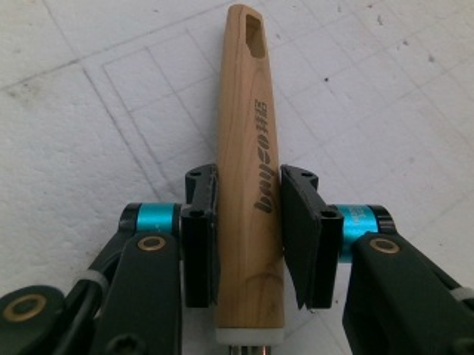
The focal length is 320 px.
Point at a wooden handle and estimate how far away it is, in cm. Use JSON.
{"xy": [249, 308], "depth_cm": 7.7}
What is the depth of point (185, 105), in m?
0.13
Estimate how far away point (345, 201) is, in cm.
12.2
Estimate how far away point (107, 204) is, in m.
0.11
